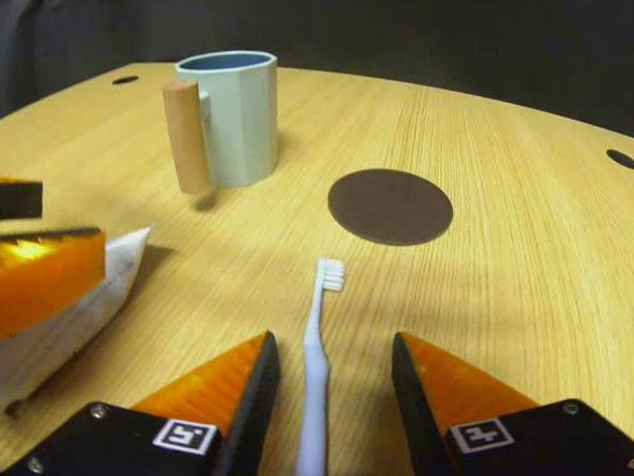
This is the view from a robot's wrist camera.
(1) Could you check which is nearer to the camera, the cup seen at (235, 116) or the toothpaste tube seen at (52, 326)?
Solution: The closer one is the toothpaste tube.
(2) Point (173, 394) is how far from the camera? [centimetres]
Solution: It's 9.7 cm away.
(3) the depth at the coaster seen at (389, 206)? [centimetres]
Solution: Approximately 22.9 cm.
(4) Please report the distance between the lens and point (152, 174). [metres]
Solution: About 0.260 m.
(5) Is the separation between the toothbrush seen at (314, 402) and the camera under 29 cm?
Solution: yes
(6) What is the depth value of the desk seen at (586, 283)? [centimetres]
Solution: Looks like 17.2 cm.
